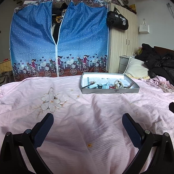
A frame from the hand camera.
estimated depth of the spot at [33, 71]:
986 millimeters
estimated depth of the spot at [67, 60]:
1056 millimeters
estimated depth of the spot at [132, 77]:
814 millimeters
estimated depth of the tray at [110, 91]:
423 millimeters
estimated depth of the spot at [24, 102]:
294 millimeters
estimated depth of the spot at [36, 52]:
889 millimeters
